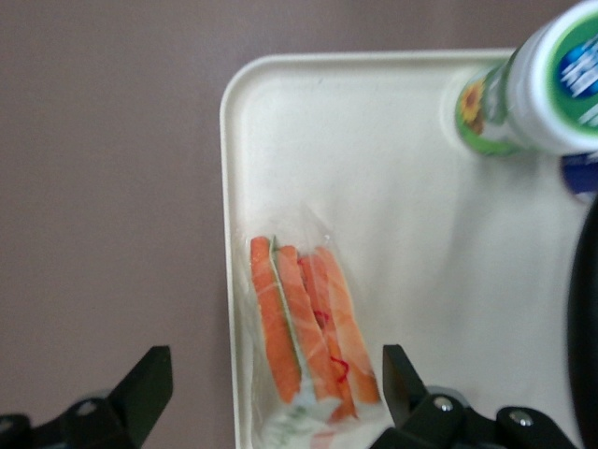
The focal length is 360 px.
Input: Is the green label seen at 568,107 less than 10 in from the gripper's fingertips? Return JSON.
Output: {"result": true}
